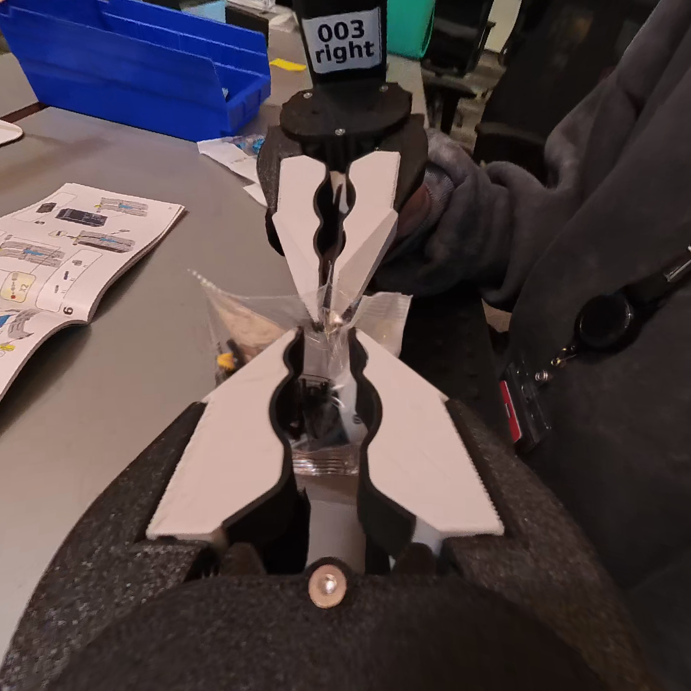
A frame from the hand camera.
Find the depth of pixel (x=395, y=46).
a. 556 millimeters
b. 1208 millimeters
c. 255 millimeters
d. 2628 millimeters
b
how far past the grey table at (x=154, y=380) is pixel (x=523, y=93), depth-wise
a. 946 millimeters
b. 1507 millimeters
a
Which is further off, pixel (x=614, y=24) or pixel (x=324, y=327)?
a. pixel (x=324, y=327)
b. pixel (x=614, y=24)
b
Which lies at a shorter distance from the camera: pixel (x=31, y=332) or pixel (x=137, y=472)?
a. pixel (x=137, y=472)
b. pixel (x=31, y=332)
a
